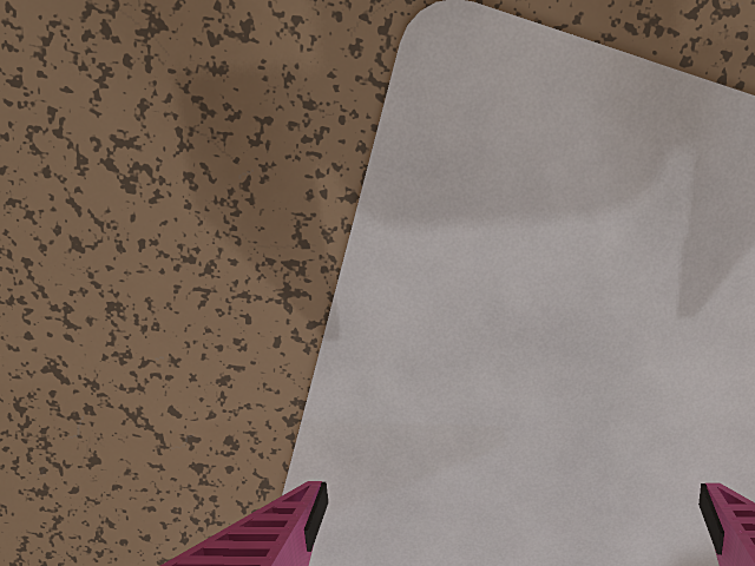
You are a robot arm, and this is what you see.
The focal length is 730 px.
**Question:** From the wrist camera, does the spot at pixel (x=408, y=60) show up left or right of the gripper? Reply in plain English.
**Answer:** To line up with the spot at pixel (x=408, y=60), the gripper must shift left.

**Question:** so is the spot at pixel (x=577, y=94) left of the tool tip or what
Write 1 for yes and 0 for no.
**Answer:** 0

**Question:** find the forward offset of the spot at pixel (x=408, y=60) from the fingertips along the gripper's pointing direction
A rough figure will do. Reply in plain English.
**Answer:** Along where the gripper points, the separation between its tips and the spot at pixel (x=408, y=60) is 4 cm.

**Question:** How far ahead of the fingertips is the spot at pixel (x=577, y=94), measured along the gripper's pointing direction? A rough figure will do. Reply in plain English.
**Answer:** The forward offset of the spot at pixel (x=577, y=94) from the gripper's fingertips along the gripper's pointing direction is 4 cm.

